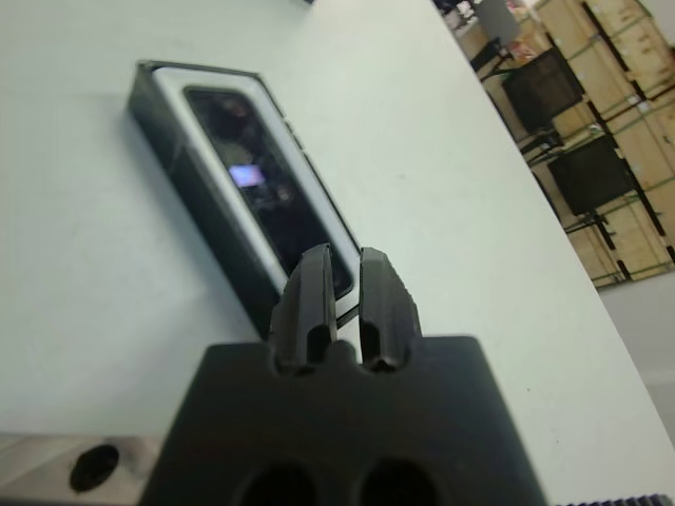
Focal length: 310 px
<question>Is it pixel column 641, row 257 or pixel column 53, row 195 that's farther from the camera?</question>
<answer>Pixel column 641, row 257 is deeper.</answer>
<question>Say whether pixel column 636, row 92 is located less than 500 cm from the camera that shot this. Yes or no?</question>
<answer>yes</answer>
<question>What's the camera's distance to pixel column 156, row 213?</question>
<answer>Around 9.8 cm.</answer>
